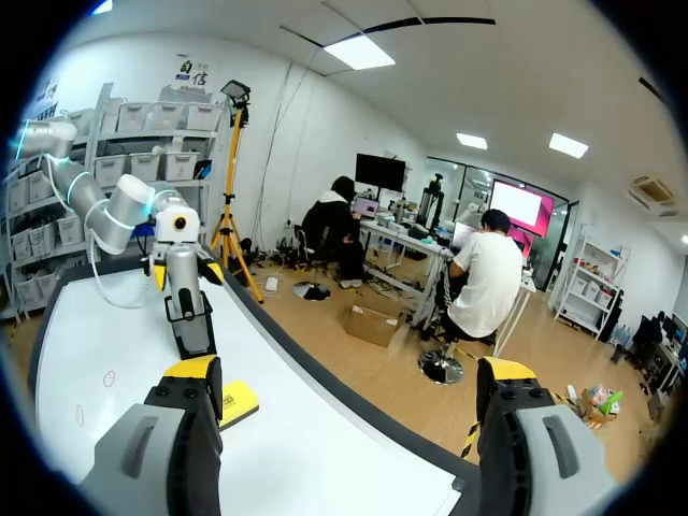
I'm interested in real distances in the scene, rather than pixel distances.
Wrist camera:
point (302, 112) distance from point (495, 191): 8.3 feet.
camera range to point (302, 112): 8.2 feet.
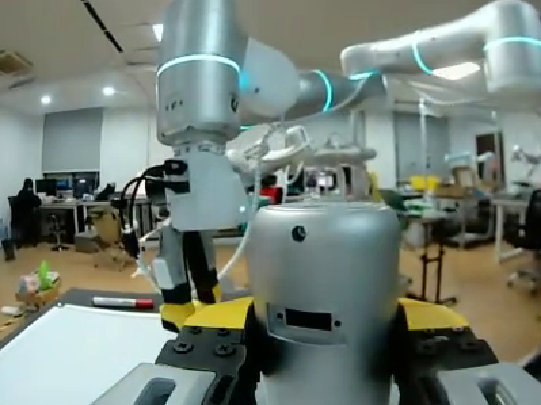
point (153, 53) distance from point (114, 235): 7.4 feet.
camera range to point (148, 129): 15.1 feet.
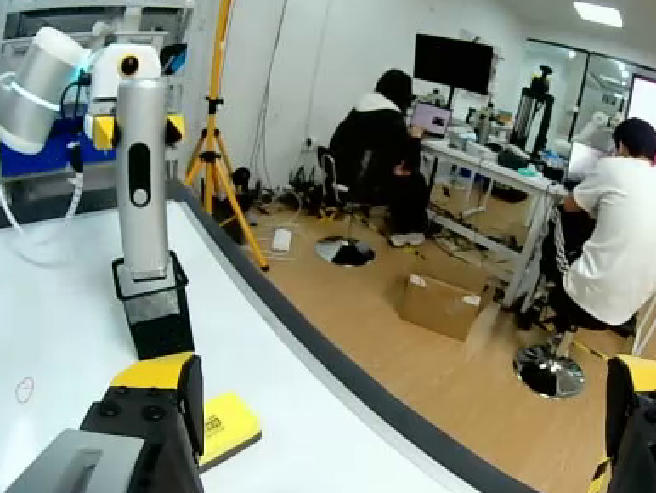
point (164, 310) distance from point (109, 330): 0.4 feet.
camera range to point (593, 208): 3.3 feet.
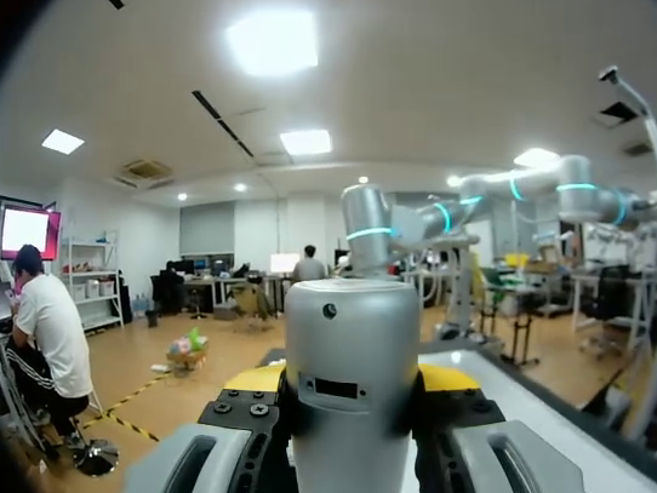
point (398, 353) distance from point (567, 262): 16.8 feet.
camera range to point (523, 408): 1.0 feet.
